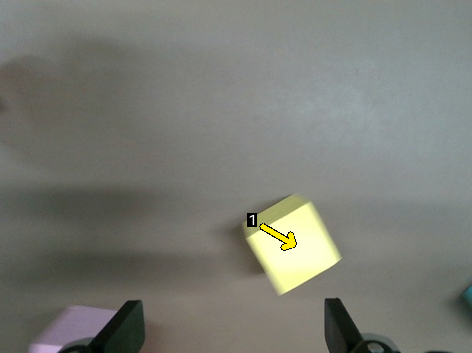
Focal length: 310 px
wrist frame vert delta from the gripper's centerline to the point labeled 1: up: 0.3 cm
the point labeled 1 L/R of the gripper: right
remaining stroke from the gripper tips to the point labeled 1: 10.0 cm
